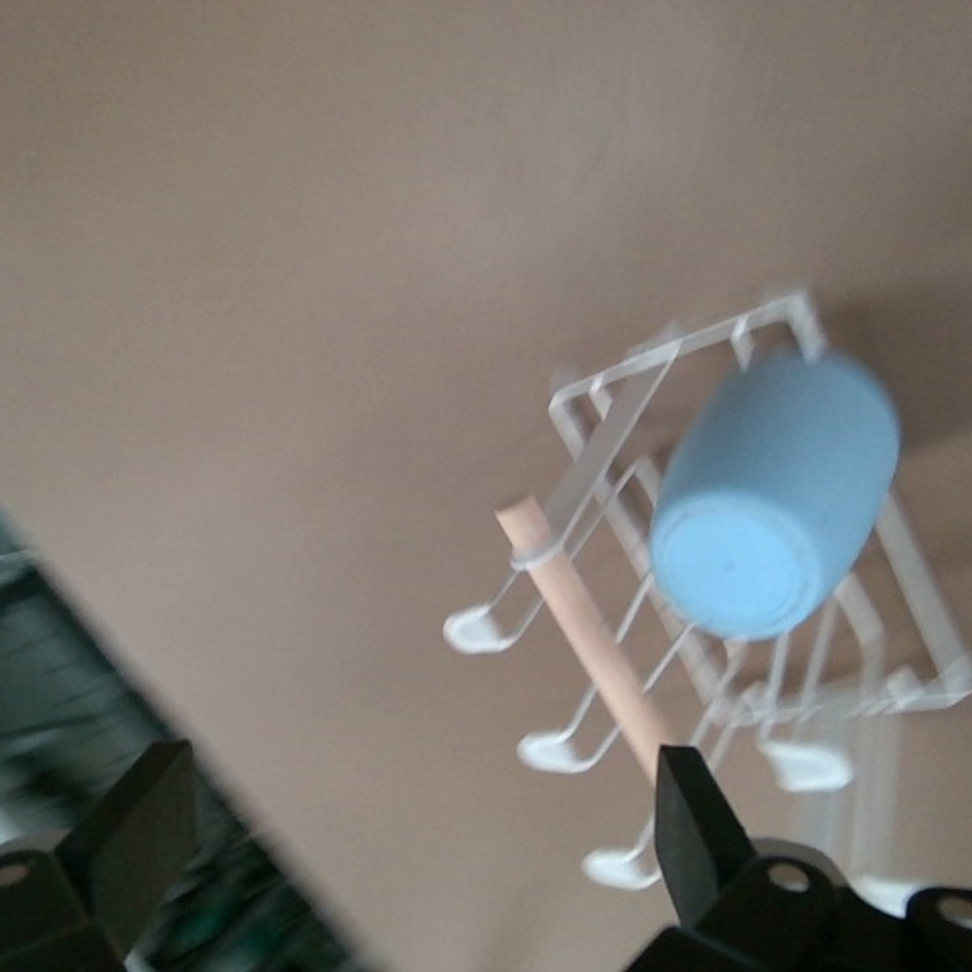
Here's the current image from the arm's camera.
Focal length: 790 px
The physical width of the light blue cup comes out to 6.4 cm.
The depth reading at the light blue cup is 22.2 cm.
